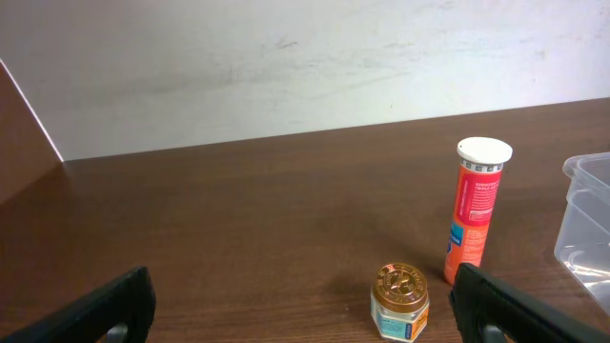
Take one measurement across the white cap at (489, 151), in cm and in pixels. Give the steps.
True span ≈ 3.7 cm
Edge pixels: (457, 151), (512, 151)
Span in pixels = 512 - 457 = 55 px
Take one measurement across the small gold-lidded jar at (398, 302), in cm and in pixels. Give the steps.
True span ≈ 4.1 cm
Edge pixels: (371, 302), (428, 302)
Span in pixels = 428 - 371 = 57 px
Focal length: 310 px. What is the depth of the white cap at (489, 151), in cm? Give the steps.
Depth = focal length * true span / span in pixels = 310 * 3.7 / 55 = 20.9 cm
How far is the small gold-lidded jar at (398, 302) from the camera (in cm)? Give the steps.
Depth = focal length * true span / span in pixels = 310 * 4.1 / 57 = 22.3 cm
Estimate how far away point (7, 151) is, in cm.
57.4
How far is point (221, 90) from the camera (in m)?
0.603
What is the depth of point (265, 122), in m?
0.633
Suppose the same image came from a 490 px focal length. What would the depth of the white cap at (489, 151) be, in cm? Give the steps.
Depth = focal length * true span / span in pixels = 490 * 3.7 / 55 = 33.0 cm
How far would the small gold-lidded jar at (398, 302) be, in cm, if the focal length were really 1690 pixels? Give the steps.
Depth = focal length * true span / span in pixels = 1690 * 4.1 / 57 = 121.6 cm
